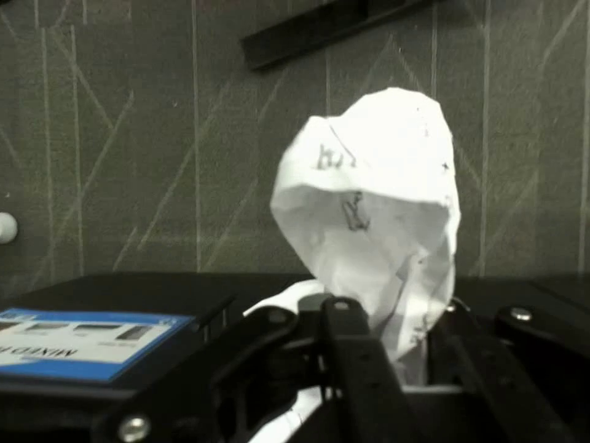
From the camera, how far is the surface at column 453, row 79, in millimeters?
About 988 mm
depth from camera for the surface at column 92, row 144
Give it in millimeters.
About 1111 mm
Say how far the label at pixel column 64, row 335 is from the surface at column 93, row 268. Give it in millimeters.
About 635 mm
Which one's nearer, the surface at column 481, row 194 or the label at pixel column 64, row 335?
The label at pixel column 64, row 335
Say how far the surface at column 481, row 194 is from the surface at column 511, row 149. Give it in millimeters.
About 111 mm
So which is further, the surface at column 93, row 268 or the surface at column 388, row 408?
The surface at column 93, row 268
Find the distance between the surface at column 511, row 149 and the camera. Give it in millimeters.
About 986 mm
